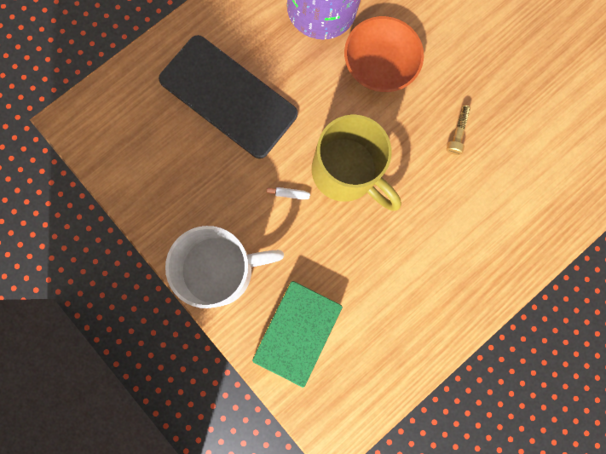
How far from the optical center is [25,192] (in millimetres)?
1364

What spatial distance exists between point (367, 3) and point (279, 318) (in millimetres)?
387

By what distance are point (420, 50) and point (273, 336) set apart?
36.3 cm

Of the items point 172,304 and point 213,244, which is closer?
point 213,244

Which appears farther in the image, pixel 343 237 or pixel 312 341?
pixel 343 237

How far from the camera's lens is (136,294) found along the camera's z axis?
134.7 cm

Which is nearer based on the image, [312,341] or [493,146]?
[312,341]

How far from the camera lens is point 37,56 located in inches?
55.44

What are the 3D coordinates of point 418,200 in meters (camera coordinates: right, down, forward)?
(0.132, -0.030, 0.630)

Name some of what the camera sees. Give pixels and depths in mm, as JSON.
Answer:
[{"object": "bolt", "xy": [458, 134], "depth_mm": 628}, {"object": "bowl", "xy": [383, 54], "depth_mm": 646}, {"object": "mug", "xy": [354, 161], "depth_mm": 628}]

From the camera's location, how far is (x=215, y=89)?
2.051 ft

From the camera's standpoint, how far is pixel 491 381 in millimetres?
1368

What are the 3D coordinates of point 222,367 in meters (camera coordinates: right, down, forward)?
(-0.198, 0.343, 1.337)

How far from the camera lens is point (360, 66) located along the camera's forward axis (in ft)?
2.107

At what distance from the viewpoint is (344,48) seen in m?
0.624

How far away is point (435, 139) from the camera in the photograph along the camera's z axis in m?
0.640

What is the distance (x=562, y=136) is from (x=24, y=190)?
1235 mm

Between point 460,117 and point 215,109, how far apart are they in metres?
0.283
